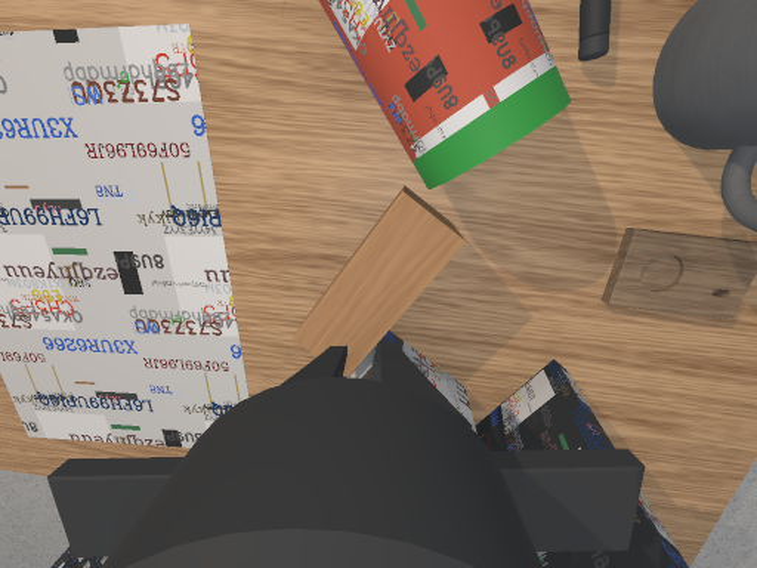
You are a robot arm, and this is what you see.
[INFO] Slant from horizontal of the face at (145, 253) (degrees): 0
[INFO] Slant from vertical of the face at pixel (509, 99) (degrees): 81
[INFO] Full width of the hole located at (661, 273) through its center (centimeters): 2
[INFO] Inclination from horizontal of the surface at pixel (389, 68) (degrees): 46
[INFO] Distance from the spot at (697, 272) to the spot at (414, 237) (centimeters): 17
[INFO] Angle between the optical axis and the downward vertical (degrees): 20
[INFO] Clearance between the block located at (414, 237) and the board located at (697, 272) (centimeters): 10
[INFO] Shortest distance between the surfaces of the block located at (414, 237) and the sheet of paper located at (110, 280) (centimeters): 6
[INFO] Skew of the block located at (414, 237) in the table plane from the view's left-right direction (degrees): 53
